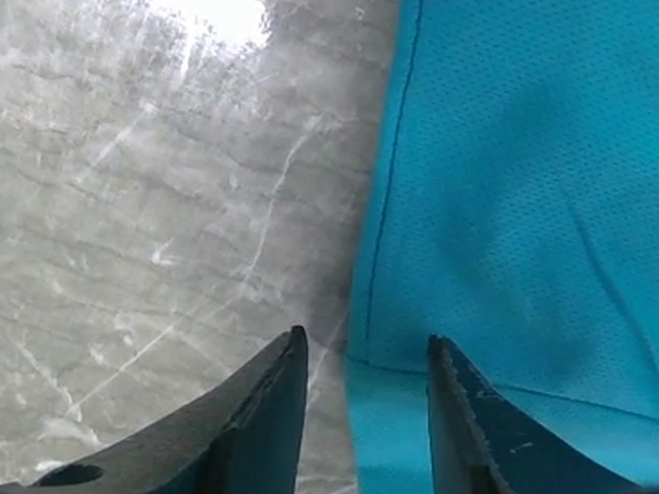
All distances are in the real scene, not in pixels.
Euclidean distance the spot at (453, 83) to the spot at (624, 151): 1.4 inches.
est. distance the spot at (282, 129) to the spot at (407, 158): 1.0 inches.
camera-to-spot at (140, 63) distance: 5.2 inches.
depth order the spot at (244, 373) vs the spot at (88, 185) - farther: The spot at (88, 185).
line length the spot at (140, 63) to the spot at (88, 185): 1.1 inches.
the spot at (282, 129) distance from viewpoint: 5.4 inches.
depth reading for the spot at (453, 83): 5.0 inches.
